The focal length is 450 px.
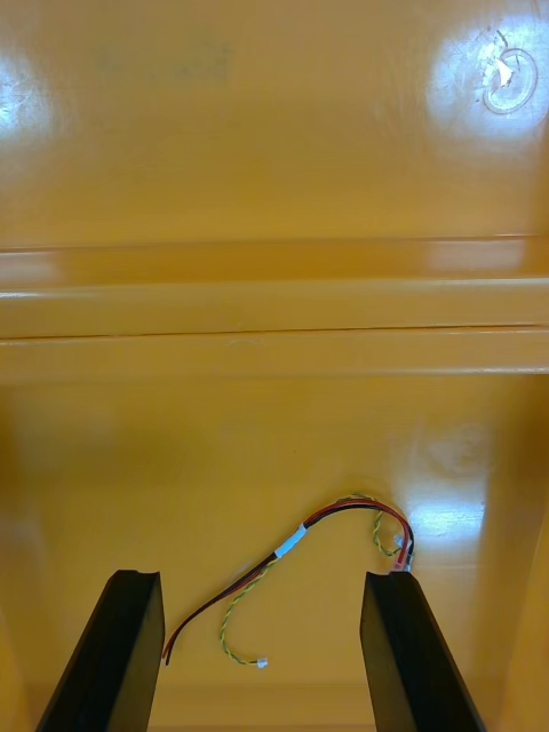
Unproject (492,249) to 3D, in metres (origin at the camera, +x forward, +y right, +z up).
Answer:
(0.173, 0.088, 0.045)

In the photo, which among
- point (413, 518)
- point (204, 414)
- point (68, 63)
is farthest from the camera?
point (413, 518)

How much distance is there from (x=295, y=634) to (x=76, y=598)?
0.128 m

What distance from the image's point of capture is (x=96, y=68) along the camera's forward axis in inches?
6.47

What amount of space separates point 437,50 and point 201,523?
0.757 feet

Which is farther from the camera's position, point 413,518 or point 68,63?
point 413,518

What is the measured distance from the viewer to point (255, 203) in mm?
181

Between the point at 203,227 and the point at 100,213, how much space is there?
42 mm

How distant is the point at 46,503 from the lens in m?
0.231

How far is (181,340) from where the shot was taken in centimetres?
13.4

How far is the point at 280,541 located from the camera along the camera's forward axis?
9.42 inches

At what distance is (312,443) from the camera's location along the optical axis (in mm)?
219

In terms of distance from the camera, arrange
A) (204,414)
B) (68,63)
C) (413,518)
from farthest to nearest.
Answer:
(413,518)
(204,414)
(68,63)

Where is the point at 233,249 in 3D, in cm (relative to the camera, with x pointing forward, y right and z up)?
(18.4, -1.3, 4.7)

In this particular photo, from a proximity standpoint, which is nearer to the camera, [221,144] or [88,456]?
[221,144]

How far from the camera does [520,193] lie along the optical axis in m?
0.181

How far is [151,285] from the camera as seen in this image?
0.130 metres

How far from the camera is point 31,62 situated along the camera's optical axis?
0.537 feet

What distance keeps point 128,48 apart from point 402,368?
150 millimetres

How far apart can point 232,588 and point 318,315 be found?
0.185m

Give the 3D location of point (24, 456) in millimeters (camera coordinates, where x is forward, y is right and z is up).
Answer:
(222, -119, -45)

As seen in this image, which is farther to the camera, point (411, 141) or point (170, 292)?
point (411, 141)

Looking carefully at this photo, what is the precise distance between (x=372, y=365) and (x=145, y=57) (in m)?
0.138
